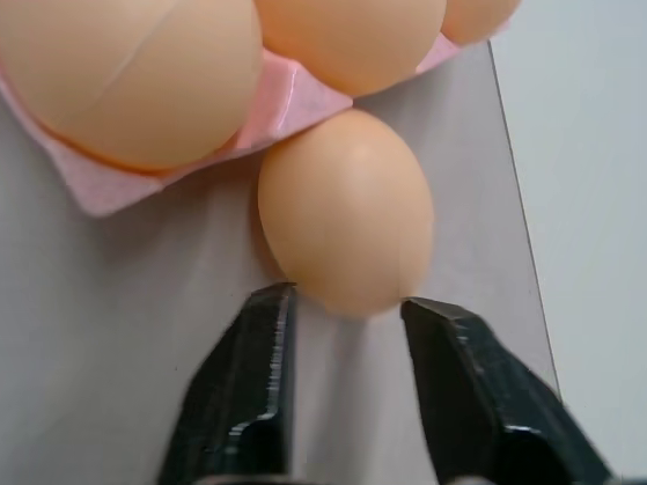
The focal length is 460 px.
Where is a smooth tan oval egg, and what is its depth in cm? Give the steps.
Location: (144, 83)
Opposite edges: (12, 85), (256, 85)
Span in pixels = 256 − 12 = 244 px
Actual span ≈ 3.5 cm
Distance from the camera = focal length × actual span ÷ span in pixels = 460 × 3.5 ÷ 244 = 6.6 cm
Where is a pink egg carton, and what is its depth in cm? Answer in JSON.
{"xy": [293, 101], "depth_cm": 9.1}
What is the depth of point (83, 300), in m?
0.083
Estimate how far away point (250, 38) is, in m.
0.070
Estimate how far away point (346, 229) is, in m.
0.089
